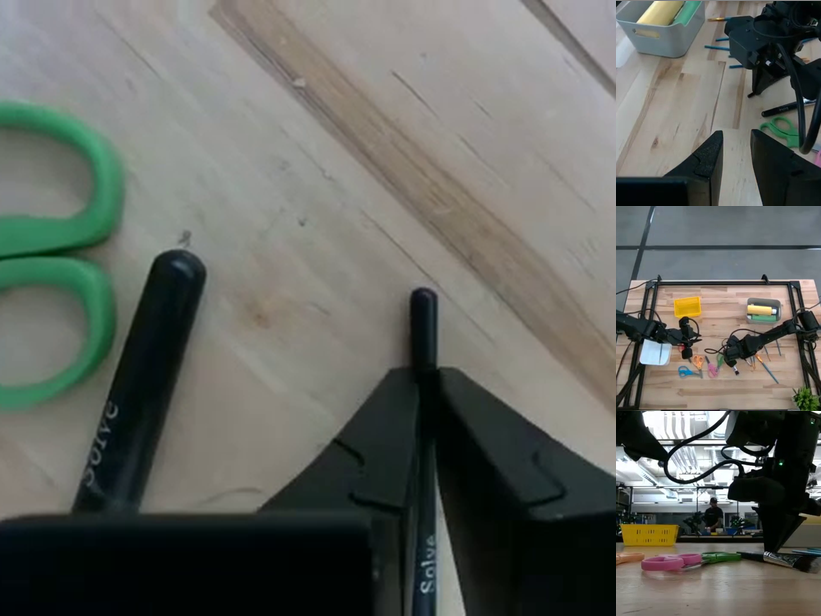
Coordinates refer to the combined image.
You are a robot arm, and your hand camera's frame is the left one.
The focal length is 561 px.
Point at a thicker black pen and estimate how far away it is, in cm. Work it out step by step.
Position in the image: (142, 386)
Opposite edges: (115, 376), (172, 394)
Apparent span = sqrt((172 - 115)^2 + (394 - 376)^2) = 60 px
Actual span ≈ 1.0 cm
Distance from the camera = focal length * actual span / apparent span = 561 * 1.0 / 60 = 9.3 cm
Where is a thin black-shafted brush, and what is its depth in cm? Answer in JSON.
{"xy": [423, 325], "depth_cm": 10.4}
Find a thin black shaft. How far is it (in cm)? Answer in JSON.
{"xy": [423, 363], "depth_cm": 10.5}
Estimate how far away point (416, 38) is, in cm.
10.1
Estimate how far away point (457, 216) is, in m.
0.104
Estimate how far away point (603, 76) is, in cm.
10.3
